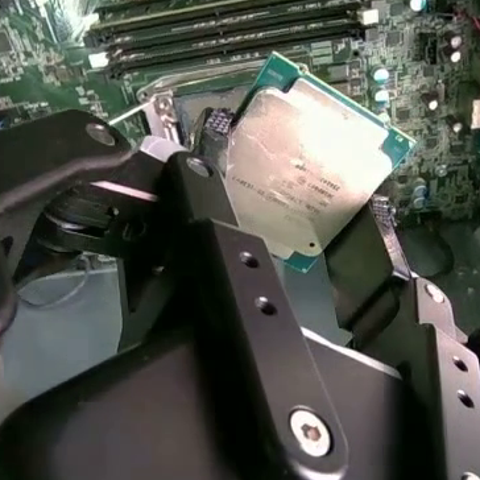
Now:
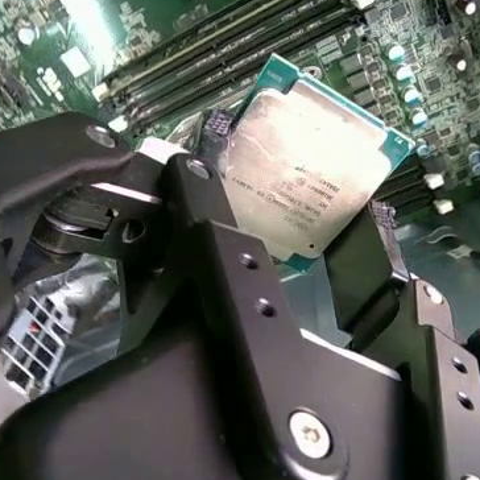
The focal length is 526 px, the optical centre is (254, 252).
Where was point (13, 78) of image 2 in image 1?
out of view
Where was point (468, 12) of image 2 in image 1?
[453, 59]
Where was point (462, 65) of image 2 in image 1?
[433, 105]
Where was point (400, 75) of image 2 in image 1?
[377, 97]
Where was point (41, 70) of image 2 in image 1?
out of view
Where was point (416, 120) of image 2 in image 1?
hidden
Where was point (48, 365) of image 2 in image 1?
out of view
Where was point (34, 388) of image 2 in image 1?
out of view
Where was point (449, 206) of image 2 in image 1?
hidden
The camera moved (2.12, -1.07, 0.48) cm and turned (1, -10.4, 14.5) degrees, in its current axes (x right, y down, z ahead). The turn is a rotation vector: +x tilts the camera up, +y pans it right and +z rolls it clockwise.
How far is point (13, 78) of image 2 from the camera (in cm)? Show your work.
In image 1: out of view, so can't triangulate
Depth by eye ≈ 29.7 cm
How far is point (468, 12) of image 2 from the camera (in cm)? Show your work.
In image 1: (453, 59)
Lens distortion: small
With the camera's turn undone = (453, 59) rotated by (-1, 10.4, -14.5) degrees = (508, -5)
Disparity in x = 508 − 468 = 40 px
Pixels from centre = 508 − 254 = 254 px
Depth = (focal length × move right − pixels from centre × move ahead) ÷ disparity = (526 × 2.12 − 254 × 0.48) ÷ 40 = (1115.12 − 121.92) ÷ 40 = 993.2 ÷ 40 = 24.8 cm
